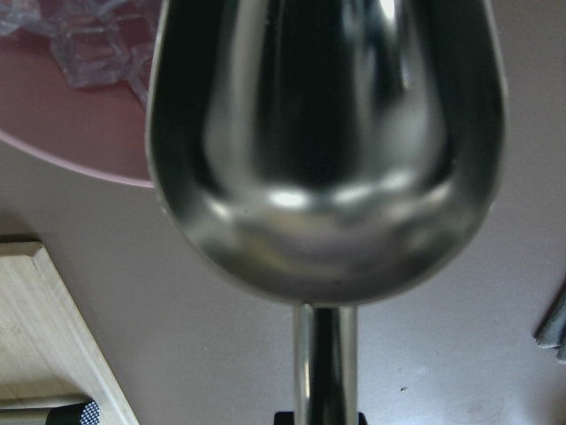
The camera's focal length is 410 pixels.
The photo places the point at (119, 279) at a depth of 12 inches.
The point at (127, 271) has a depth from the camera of 12 inches.
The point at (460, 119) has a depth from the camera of 5 inches.
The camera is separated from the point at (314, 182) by 5 inches.
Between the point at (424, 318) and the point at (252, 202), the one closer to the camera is the point at (252, 202).
